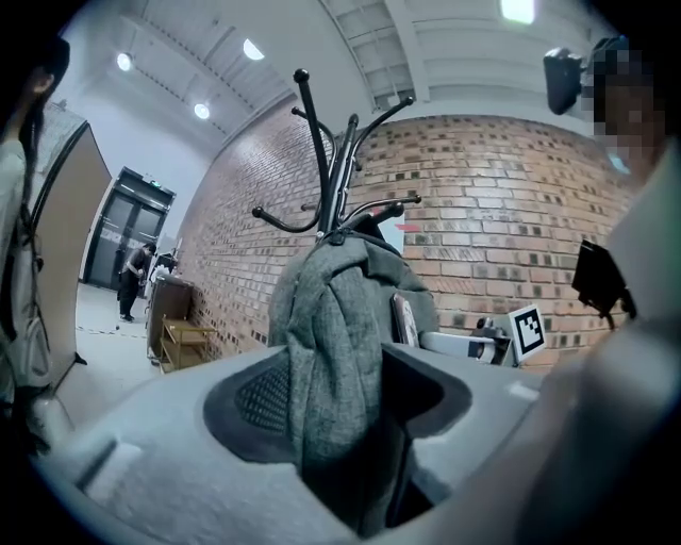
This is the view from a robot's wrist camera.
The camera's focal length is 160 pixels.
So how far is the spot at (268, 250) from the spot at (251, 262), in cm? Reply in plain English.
approx 19.8 centimetres
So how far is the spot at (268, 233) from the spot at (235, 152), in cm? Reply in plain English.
approx 303.9 centimetres
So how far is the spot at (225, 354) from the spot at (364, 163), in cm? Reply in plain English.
approx 171.5 centimetres
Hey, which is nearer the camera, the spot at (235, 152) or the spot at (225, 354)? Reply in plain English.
That's the spot at (225, 354).
